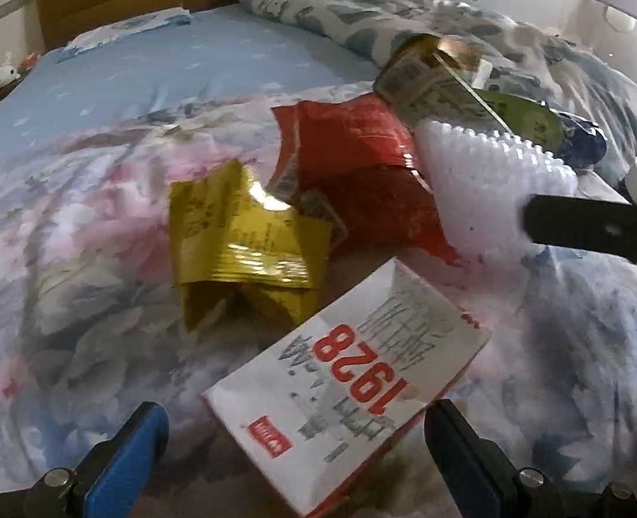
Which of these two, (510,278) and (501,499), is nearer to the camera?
(501,499)

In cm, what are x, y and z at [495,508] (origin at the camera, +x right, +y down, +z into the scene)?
(4.1, 5.3, 5.9)

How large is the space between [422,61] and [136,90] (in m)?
0.681

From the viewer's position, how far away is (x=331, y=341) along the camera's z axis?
0.111 m

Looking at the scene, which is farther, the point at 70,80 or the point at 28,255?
the point at 70,80

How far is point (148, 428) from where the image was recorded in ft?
0.295

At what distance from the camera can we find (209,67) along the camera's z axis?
27.50 inches

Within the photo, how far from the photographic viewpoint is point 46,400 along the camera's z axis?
0.381 feet

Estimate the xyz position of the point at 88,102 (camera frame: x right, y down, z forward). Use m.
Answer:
(-0.490, -0.366, 0.622)

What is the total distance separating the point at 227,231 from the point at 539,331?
0.475 ft

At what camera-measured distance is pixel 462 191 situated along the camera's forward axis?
156 millimetres

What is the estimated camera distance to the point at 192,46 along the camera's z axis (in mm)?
900

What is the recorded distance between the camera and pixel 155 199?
212mm

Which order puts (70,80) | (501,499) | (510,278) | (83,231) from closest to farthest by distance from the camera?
(501,499) < (510,278) < (83,231) < (70,80)

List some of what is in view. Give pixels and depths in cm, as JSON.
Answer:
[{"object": "yellow wrapper", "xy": [240, 238], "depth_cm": 12.0}, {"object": "red bag", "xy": [363, 168], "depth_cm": 14.0}, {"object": "floral quilt", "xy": [19, 332], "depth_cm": 14.0}]

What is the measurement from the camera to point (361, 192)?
0.145 metres

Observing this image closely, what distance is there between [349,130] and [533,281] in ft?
0.397

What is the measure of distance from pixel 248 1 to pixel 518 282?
5.901 ft
